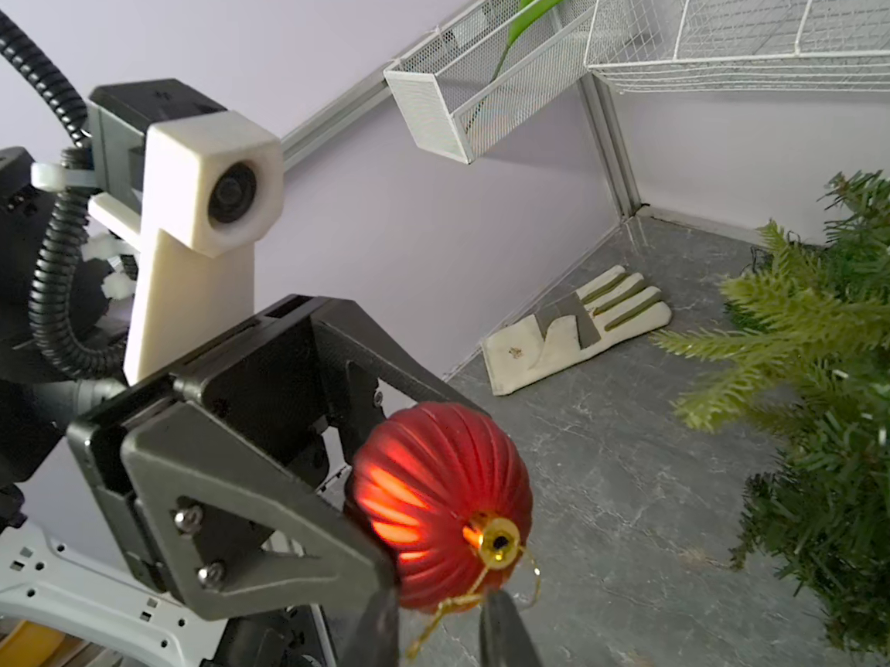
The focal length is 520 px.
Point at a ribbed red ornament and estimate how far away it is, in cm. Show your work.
Position in the image: (442, 495)
Opposite edges: (375, 533), (523, 464)
Size in pixels = sqrt((523 - 375)^2 + (533 - 464)^2) = 163 px
Actual size: about 4.3 cm
Depth = focal length * actual size / size in pixels = 520 * 4.3 / 163 = 13.7 cm
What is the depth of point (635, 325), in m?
0.68
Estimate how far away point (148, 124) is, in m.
0.14
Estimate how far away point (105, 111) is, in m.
0.14
